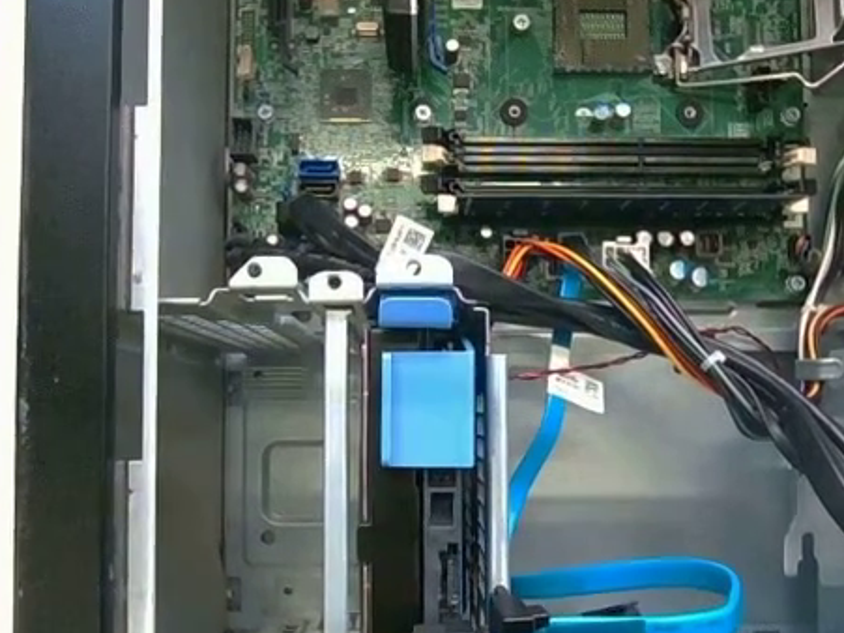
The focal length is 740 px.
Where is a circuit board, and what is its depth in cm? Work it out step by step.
Pixel: (552, 19)
Opposite edges: (236, 109), (803, 109)
Span in pixels = 803 − 236 = 567 px
Physical span ≈ 24.2 cm
Depth = focal length × physical span / span in pixels = 740 × 24.2 / 567 = 31.6 cm
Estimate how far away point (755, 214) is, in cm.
30.7
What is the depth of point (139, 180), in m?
0.159
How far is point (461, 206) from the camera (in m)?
0.296
